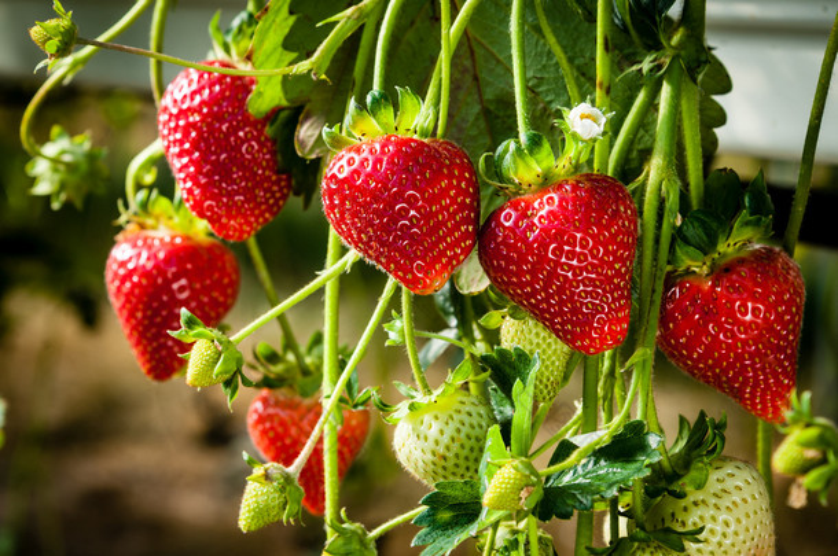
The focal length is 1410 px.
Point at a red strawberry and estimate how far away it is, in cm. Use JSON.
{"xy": [568, 258], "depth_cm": 31.5}
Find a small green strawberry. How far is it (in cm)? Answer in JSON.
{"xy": [443, 435], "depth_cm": 34.0}
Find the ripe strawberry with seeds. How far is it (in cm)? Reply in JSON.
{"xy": [403, 201], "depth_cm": 31.8}
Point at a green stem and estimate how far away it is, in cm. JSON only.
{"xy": [331, 379], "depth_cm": 35.8}
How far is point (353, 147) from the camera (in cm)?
32.2
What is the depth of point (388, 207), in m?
0.32
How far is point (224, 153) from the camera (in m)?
0.40
